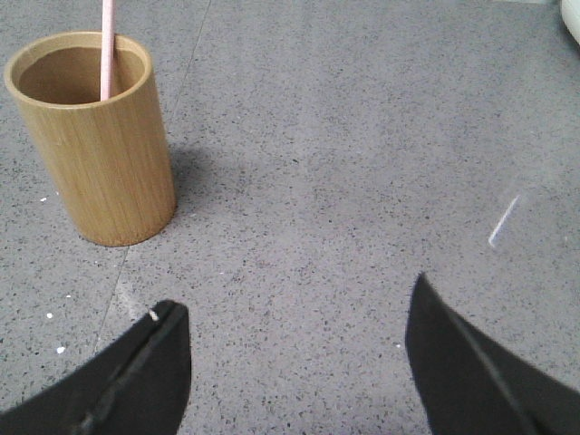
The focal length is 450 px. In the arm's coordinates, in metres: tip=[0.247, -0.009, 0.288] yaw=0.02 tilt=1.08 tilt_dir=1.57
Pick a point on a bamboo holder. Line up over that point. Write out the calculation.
Bamboo holder: pixel (103, 151)
Spot straight below the gripper: below the image
Error right in the image ≈ -0.109 m
Error up in the image ≈ 0.149 m
Image right, in the arm's axes = (cos(yaw), sin(yaw)) = (cos(0.02), sin(0.02)) = (1.000, 0.020)
Image up, in the arm's axes = (-sin(yaw), cos(yaw)) = (-0.020, 1.000)
Move = error right * image right + error up * image up = -0.109 * (1.000, 0.020) + 0.149 * (-0.020, 1.000) = (-0.112, 0.147) m
Goal = tip + move = (0.247, -0.009) + (-0.112, 0.147) = (0.135, 0.138) m
Length of the move = sqrt((-0.112)^2 + 0.147^2) = 0.185 m
Lined up before the move (within 0.02 m)? 0.185 >= 0.02, so no
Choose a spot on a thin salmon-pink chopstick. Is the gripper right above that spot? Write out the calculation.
Thin salmon-pink chopstick: pixel (105, 52)
Spot straight below the gripper: below the image
Error right in the image ≈ -0.116 m
Error up in the image ≈ 0.210 m
Image right, in the arm's axes = (cos(yaw), sin(yaw)) = (cos(0.02), sin(0.02)) = (1.000, 0.020)
Image up, in the arm's axes = (-sin(yaw), cos(yaw)) = (-0.020, 1.000)
Move = error right * image right + error up * image up = -0.116 * (1.000, 0.020) + 0.210 * (-0.020, 1.000) = (-0.120, 0.208) m
Goal = tip + move = (0.247, -0.009) + (-0.120, 0.208) = (0.127, 0.199) m
Length of the move = sqrt((-0.120)^2 + 0.208^2) = 0.240 m
Lined up (within 0.02 m)? 0.240 >= 0.02, so no
